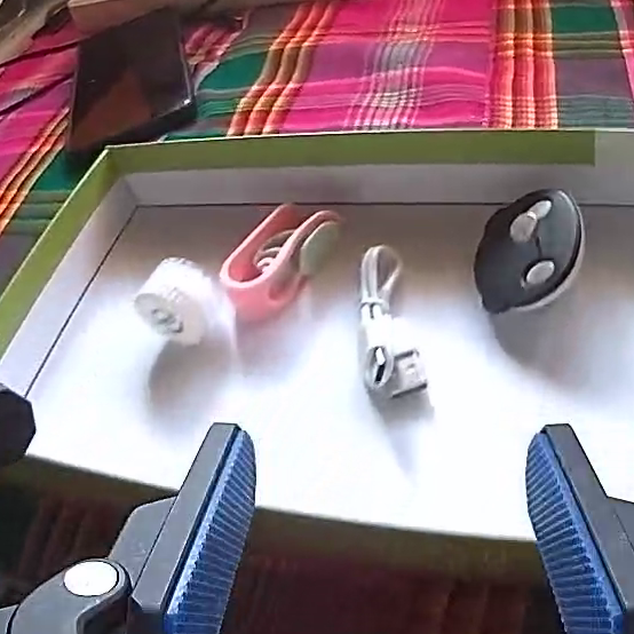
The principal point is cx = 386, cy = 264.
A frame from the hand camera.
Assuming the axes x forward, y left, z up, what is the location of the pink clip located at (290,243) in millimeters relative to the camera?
(245, 33, 8)
